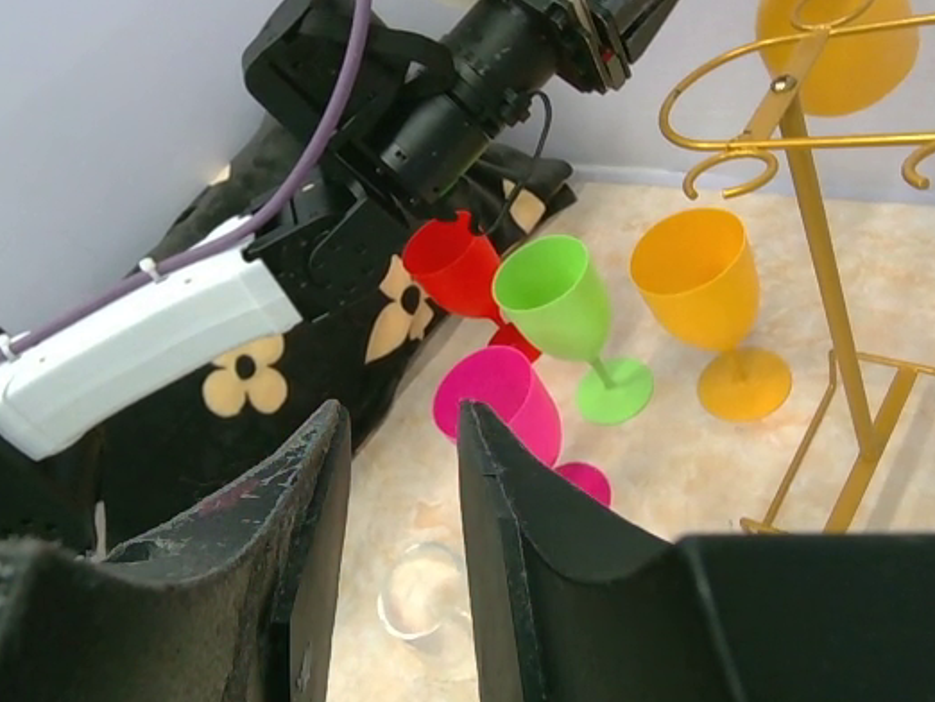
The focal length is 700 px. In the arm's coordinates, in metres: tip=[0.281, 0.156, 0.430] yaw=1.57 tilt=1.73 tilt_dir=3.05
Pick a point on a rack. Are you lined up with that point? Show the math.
Rack: pixel (780, 106)
Where the gripper would land if it went straight down: below the picture
Error right in the picture ≈ 0.128 m
Error up in the picture ≈ 0.171 m
Picture right, in the arm's axes = (cos(yaw), sin(yaw)) = (cos(1.57), sin(1.57)) = (0.001, 1.000)
Picture up, in the arm's axes = (-sin(yaw), cos(yaw)) = (-1.000, 0.001)
Move = error right · picture right + error up · picture up = 0.128 · (0.001, 1.000) + 0.171 · (-1.000, 0.001) = (-0.171, 0.128) m
Target = tip + move = (0.281, 0.156) + (-0.171, 0.128) = (0.110, 0.284) m
Length of the move = √((-0.171)² + 0.128²) = 0.214 m
Lined up (within 0.02 m)? 0.214 ≥ 0.02, so no
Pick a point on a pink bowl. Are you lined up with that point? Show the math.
Pink bowl: pixel (498, 378)
Where the gripper would land if it went straight down: below the picture
Error right in the picture ≈ -0.078 m
Error up in the picture ≈ 0.281 m
Picture right, in the arm's axes = (cos(yaw), sin(yaw)) = (cos(1.57), sin(1.57)) = (0.001, 1.000)
Picture up, in the arm's axes = (-sin(yaw), cos(yaw)) = (-1.000, 0.001)
Move = error right · picture right + error up · picture up = -0.078 · (0.001, 1.000) + 0.281 · (-1.000, 0.001) = (-0.281, -0.078) m
Target = tip + move = (0.281, 0.156) + (-0.281, -0.078) = (0.000, 0.078) m
Length of the move = √((-0.281)² + (-0.078)²) = 0.292 m
Lined up (within 0.02 m)? 0.292 ≥ 0.02, so no
